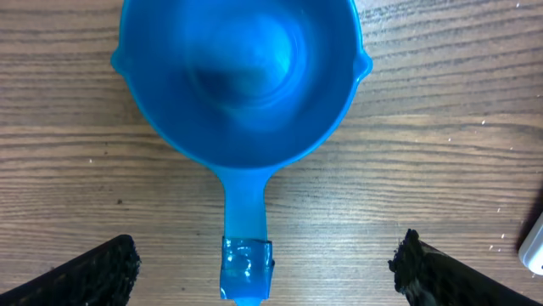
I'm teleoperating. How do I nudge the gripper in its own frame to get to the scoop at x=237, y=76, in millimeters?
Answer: left: 18, up: 44, forward: 79
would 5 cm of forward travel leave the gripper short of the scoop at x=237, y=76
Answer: Yes
